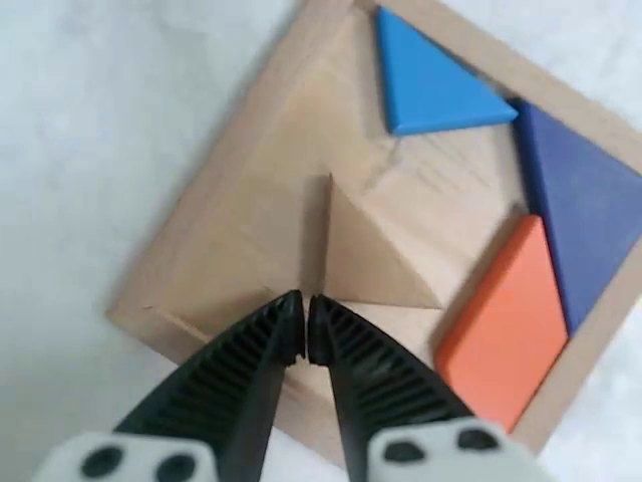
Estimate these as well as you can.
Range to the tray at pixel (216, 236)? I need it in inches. 5.2 inches
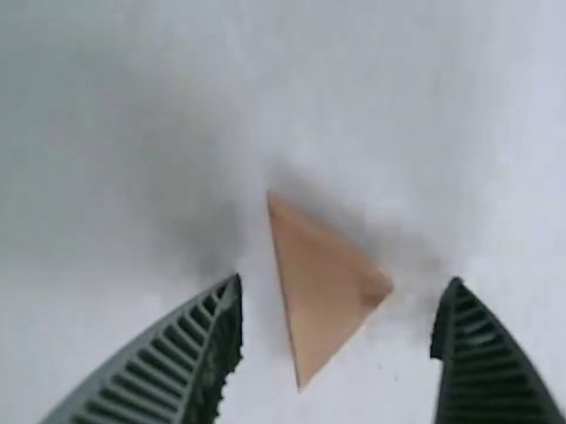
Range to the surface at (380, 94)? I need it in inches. 4.6 inches
